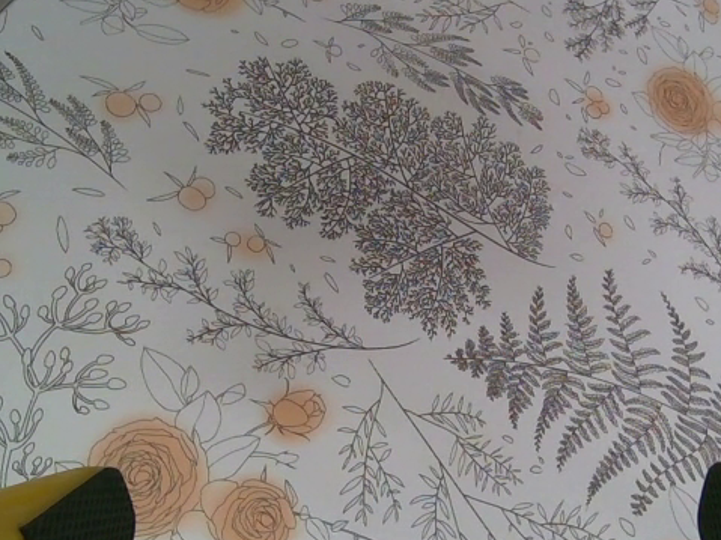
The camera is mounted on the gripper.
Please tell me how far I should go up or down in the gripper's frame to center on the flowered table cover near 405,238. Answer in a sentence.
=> It's 0.8 inches down.
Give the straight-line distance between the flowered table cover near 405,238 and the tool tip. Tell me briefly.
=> approx 6.4 inches
